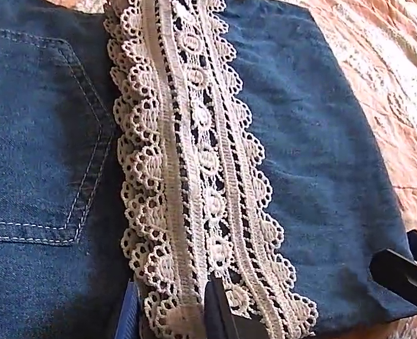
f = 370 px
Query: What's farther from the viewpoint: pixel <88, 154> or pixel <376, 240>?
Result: pixel <376, 240>
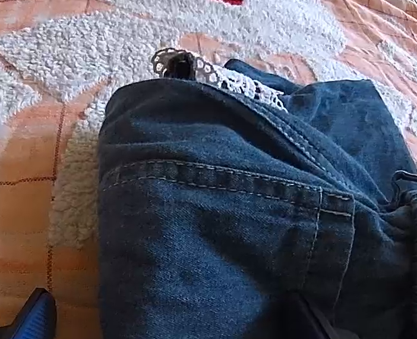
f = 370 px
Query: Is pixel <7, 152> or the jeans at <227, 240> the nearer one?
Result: jeans at <227, 240>
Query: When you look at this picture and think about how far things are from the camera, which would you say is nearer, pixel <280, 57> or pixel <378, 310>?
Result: pixel <378, 310>
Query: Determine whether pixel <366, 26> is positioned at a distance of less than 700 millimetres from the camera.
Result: yes
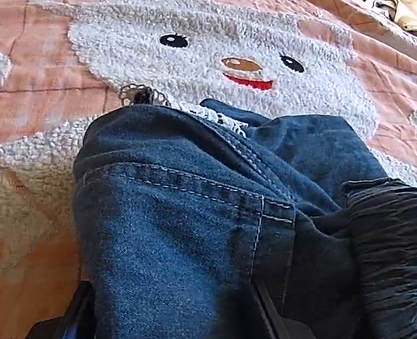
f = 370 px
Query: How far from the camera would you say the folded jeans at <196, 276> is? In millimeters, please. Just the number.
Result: 108
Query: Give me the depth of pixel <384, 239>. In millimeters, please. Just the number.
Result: 119
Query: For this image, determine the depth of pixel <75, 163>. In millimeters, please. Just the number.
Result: 137
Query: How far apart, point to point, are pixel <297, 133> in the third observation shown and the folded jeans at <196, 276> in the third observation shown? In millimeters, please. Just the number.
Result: 127
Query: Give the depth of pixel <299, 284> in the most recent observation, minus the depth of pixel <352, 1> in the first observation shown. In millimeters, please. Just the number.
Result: -348
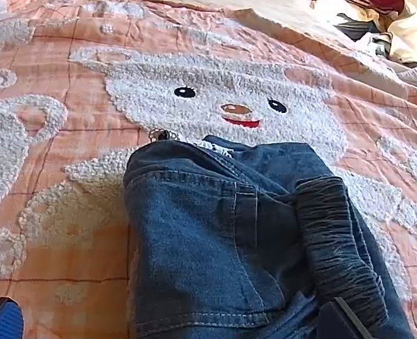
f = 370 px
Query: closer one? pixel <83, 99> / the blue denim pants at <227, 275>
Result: blue denim pants at <227, 275>
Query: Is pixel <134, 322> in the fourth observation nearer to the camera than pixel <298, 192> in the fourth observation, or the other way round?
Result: pixel <134, 322> in the fourth observation
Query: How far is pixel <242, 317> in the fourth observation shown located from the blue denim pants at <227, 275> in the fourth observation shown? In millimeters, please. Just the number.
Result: 24
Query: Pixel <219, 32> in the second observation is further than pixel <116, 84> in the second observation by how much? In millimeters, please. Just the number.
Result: 67
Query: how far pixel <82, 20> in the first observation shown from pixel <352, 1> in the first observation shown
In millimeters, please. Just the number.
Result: 441
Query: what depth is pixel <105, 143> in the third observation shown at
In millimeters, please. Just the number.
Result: 135
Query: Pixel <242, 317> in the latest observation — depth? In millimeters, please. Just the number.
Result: 168
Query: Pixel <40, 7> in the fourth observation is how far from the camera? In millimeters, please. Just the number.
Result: 538
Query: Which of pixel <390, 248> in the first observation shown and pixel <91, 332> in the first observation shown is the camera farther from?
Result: pixel <390, 248> in the first observation shown
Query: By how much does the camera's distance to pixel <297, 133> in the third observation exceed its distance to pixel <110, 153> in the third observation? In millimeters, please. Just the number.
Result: 81
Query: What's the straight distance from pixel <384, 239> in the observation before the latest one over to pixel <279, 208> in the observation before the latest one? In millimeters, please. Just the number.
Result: 41
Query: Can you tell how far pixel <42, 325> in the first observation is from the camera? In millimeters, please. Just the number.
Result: 99
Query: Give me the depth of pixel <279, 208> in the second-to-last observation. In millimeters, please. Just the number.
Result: 129
